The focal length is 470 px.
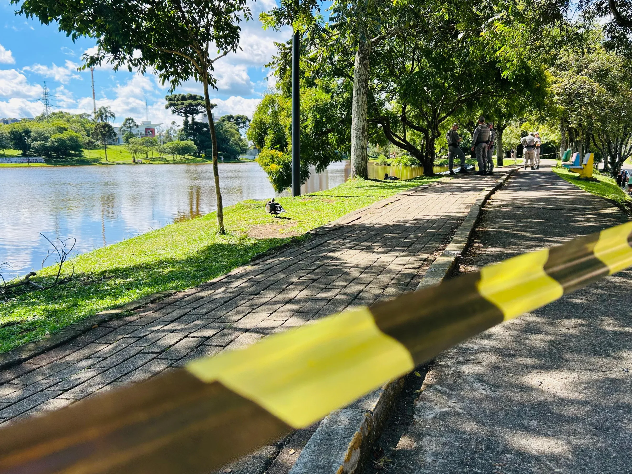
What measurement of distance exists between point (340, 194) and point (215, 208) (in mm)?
6344

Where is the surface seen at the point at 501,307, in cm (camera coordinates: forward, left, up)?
(132, -52, -20)

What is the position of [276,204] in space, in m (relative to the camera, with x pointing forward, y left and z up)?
(10.87, 0.91, 0.74)

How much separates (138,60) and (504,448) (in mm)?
8131

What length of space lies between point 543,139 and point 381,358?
2006 inches

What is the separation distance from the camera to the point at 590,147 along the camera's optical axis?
158 feet

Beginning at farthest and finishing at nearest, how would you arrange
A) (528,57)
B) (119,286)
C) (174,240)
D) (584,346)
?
1. (528,57)
2. (174,240)
3. (119,286)
4. (584,346)

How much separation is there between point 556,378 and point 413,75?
1759cm

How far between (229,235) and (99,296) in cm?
342

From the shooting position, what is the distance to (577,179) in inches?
729

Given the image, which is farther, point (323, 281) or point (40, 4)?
point (40, 4)

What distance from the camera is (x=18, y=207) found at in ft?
61.5

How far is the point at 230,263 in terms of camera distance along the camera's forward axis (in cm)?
619

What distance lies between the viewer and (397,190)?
14.2 meters

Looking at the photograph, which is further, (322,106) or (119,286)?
(322,106)

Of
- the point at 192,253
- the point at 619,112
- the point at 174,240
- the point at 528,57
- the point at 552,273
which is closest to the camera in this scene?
the point at 552,273

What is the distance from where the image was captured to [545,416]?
2376 millimetres

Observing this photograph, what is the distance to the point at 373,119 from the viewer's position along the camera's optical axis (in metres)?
21.0

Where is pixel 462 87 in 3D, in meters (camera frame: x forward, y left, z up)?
(19.38, -6.03, 6.14)

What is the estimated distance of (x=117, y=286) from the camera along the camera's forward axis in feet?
19.2

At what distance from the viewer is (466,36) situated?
18.2 meters

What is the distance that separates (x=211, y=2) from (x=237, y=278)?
525cm

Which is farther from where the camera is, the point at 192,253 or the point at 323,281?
the point at 192,253
